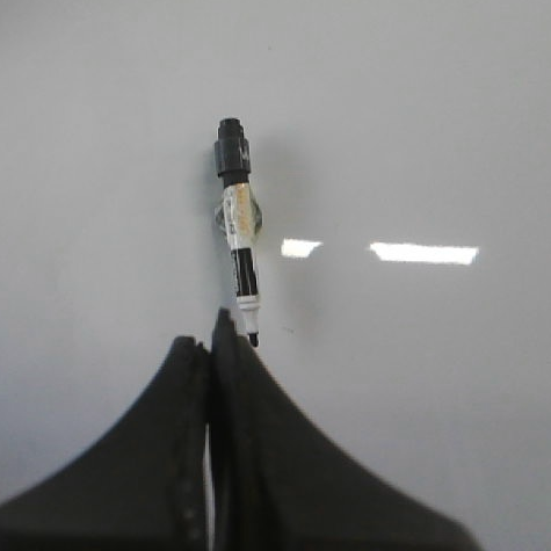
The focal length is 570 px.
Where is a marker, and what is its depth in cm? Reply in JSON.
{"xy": [231, 145], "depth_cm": 34.5}
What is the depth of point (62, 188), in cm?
37.6
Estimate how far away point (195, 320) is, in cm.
36.4
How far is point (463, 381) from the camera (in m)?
0.352
